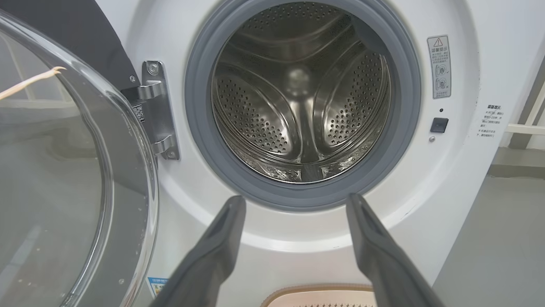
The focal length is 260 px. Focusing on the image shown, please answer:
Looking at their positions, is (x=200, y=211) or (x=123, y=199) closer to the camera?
(x=123, y=199)

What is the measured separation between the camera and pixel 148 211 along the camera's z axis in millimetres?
248

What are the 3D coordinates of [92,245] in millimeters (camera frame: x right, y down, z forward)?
(-194, 99, 278)

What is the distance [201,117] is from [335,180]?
24.7cm

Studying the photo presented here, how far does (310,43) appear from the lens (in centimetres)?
65.3

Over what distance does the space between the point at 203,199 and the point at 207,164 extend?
0.224 ft

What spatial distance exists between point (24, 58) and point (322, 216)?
1.359 ft

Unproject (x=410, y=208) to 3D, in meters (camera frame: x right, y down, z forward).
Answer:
(0.239, 0.095, 0.413)

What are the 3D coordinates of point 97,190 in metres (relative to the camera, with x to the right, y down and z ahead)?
(-0.183, 0.040, 0.277)

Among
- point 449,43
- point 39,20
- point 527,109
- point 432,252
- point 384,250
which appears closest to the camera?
point 384,250

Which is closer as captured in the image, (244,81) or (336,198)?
(336,198)

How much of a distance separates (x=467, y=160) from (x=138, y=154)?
0.443 m

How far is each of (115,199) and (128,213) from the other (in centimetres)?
2.8

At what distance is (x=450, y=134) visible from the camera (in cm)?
37.2

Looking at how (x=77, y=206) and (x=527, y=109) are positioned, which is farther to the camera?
(x=527, y=109)

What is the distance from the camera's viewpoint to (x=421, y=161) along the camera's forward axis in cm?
39.4

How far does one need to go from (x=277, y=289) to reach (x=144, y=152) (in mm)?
413

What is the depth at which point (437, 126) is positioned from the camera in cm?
37.0

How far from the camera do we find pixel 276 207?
1.474ft

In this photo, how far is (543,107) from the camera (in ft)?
4.465

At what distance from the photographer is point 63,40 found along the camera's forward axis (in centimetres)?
24.1

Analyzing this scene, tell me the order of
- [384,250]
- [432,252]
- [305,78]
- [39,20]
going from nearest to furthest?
1. [384,250]
2. [39,20]
3. [432,252]
4. [305,78]

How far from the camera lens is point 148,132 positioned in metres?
0.357
